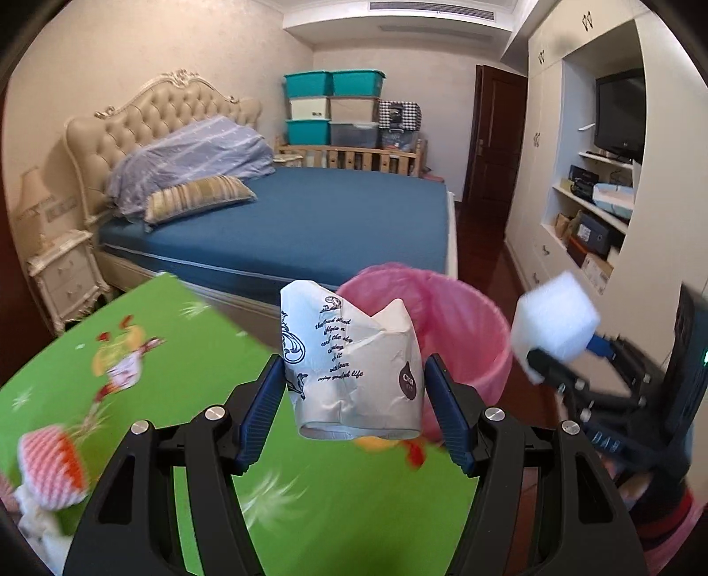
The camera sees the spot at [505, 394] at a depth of 107.6 cm.
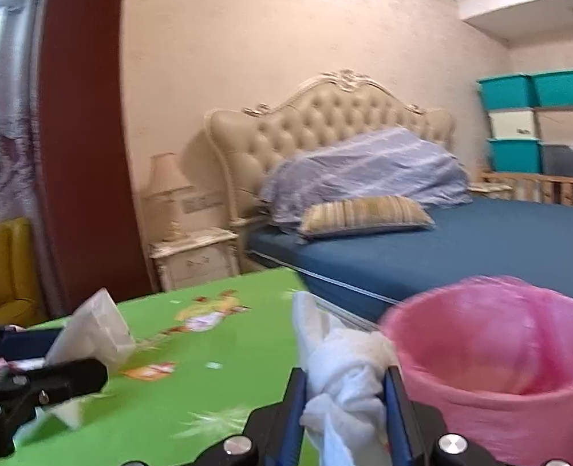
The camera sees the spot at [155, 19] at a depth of 197.3 cm.
